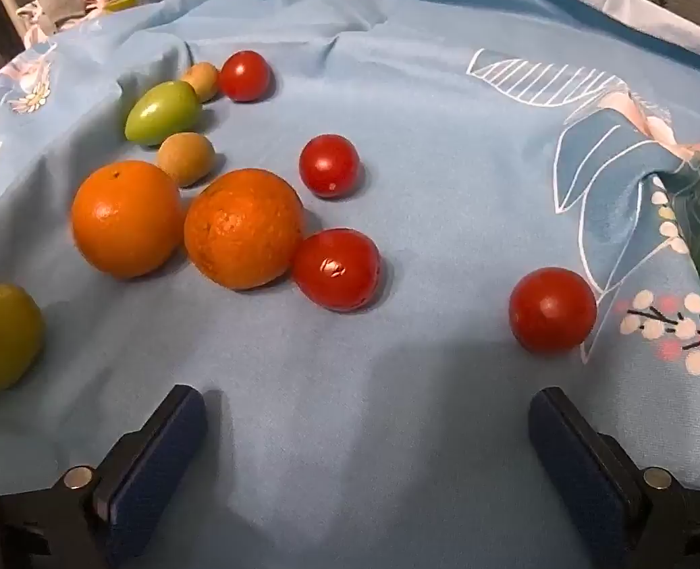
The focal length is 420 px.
Is the surface at (385, 234) more remote from the camera than the surface at (581, 359)? Yes.
What's the distance from my viewpoint to the surface at (382, 528) in cm? Just the number. 9.2
Is the surface at (525, 188) located more distant from the camera compared to the surface at (86, 505)? Yes.
The surface at (337, 462) is how far from the camera in cm? Just the number. 10.6
Estimate, in the real 3D scene, the distance from the surface at (337, 462) to the surface at (382, 528). Answer in cm. Just the number. 2.2
Could you tell me how far apart the surface at (385, 234) and the surface at (581, 359) really are in cm? Just the number. 8.6
